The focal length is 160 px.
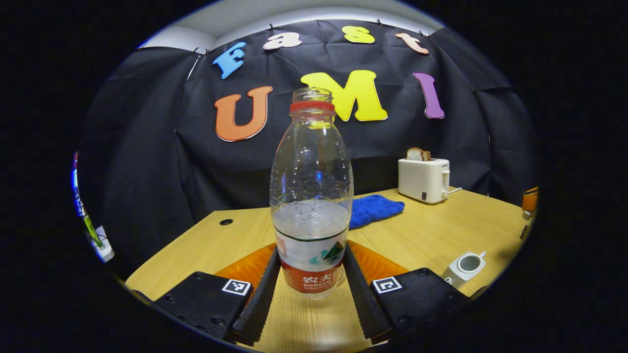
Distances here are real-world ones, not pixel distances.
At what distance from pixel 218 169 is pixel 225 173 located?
44mm

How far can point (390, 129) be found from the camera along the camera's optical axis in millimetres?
588

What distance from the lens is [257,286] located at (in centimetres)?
7.1

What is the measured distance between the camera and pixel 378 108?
579 millimetres

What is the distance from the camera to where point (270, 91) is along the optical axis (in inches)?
23.34

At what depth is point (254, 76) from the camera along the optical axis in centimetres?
58.6

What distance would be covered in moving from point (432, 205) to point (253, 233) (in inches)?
22.36

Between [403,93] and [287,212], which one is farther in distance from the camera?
[403,93]

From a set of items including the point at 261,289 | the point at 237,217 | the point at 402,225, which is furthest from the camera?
the point at 237,217

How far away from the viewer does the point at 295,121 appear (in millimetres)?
97

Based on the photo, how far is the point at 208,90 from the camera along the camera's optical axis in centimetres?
57.5

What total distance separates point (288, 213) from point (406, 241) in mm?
303

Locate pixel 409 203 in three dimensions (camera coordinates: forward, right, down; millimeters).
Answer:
(463, 330, 89)

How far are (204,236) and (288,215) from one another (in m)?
0.434

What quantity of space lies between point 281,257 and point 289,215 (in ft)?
0.160

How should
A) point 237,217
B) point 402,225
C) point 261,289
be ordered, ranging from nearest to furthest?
1. point 261,289
2. point 402,225
3. point 237,217

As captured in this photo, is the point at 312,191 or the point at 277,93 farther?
the point at 277,93

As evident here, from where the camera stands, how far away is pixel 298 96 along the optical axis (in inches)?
3.63

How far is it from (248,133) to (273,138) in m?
0.119

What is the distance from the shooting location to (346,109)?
58.7cm

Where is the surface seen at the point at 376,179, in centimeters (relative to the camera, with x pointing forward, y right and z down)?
(64.1, 27.1, -0.4)

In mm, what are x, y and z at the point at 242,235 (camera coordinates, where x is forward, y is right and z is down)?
(379, -198, 172)

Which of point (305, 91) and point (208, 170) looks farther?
point (208, 170)
